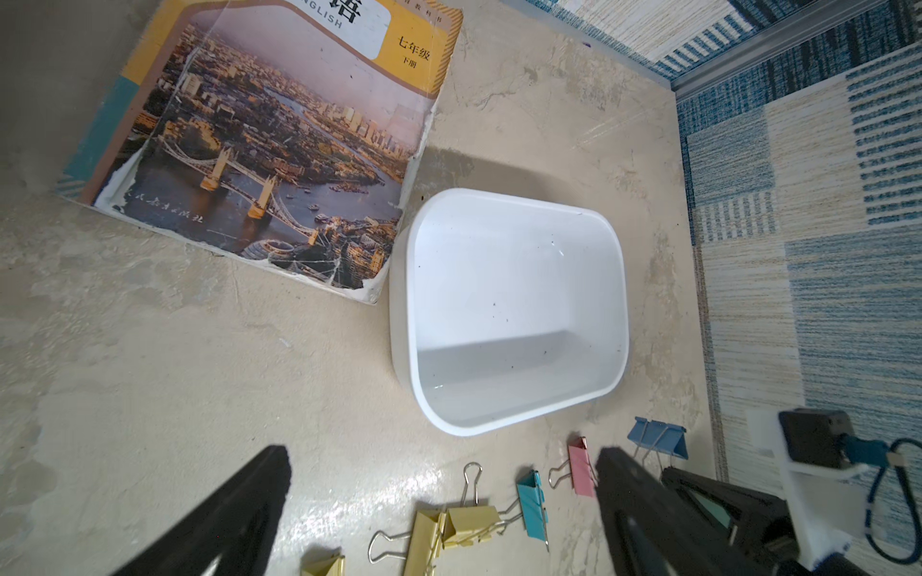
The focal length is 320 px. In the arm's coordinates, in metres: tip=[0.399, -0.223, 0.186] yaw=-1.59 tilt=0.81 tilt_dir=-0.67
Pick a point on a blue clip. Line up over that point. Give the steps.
Blue clip: pixel (529, 485)
Where the gripper would land: (321, 385)
Gap right in the image ~ 0.209 m
Gap up in the image ~ -0.109 m
Image right, in the arm's axes = (cos(yaw), sin(yaw)) = (cos(-1.59), sin(-1.59)) = (-0.019, -1.000)
Image up, in the arm's axes = (-sin(yaw), cos(yaw)) = (1.000, -0.019)
Move = gap right * image right + gap up * image up = 0.209 * (-0.019, -1.000) + (-0.109) * (1.000, -0.019) = (-0.113, -0.207) m
Target = tip + move = (0.399, -0.223) + (-0.113, -0.207) = (0.286, -0.430) m
Length of the move = sqrt((-0.113)**2 + (-0.207)**2) = 0.236 m
Already lined up (within 0.02 m)? 0.236 >= 0.02, so no
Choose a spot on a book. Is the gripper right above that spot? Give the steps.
Book: pixel (254, 140)
Where the gripper would land: (321, 385)
Gap right in the image ~ -0.054 m
Gap up in the image ~ 0.149 m
Image right, in the arm's axes = (cos(yaw), sin(yaw)) = (cos(-1.59), sin(-1.59)) = (-0.019, -1.000)
Image up, in the arm's axes = (-sin(yaw), cos(yaw)) = (1.000, -0.019)
Move = gap right * image right + gap up * image up = -0.054 * (-0.019, -1.000) + 0.149 * (1.000, -0.019) = (0.150, 0.051) m
Target = tip + move = (0.399, -0.223) + (0.150, 0.051) = (0.549, -0.172) m
Length of the move = sqrt(0.150**2 + 0.051**2) = 0.158 m
Lined up (within 0.02 m)? 0.158 >= 0.02, so no
